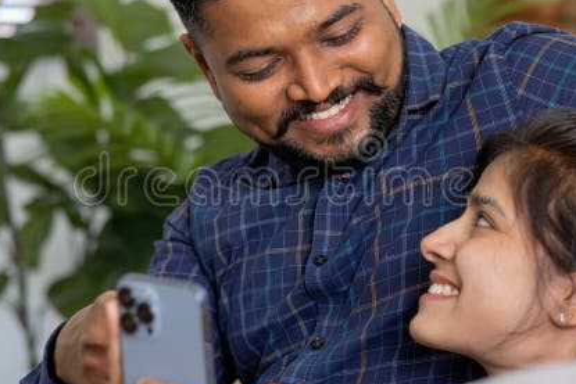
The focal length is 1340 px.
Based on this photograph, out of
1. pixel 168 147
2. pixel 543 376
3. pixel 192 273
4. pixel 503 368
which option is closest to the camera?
pixel 543 376

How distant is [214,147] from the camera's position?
260cm

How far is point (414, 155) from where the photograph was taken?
1356 millimetres

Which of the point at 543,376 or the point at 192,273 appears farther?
the point at 192,273

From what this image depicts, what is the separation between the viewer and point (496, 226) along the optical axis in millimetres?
1173

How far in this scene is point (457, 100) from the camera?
138cm

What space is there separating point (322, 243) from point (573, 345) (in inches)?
12.0

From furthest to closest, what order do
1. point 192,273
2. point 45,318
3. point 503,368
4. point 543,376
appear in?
1. point 45,318
2. point 192,273
3. point 503,368
4. point 543,376

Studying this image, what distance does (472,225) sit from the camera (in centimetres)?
119

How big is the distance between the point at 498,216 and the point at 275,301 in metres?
0.30

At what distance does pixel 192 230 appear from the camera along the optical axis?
1490mm

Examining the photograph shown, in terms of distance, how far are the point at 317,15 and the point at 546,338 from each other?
405mm

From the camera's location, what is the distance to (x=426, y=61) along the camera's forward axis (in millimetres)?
1398

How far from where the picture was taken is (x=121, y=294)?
0.95 meters

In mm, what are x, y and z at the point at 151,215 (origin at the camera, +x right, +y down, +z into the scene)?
(-281, 49, 2766)

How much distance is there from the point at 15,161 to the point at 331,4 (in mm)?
1752

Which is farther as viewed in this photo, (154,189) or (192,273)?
(154,189)

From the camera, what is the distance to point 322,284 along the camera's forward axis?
4.40 feet

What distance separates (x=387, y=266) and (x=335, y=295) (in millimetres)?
70

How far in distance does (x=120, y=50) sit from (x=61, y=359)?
1.92m

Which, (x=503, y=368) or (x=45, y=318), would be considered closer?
(x=503, y=368)

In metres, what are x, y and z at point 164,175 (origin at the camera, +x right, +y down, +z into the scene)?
(-0.25, -0.03, 2.68)

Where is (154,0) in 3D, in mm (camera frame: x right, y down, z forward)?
(-317, -456, 3184)
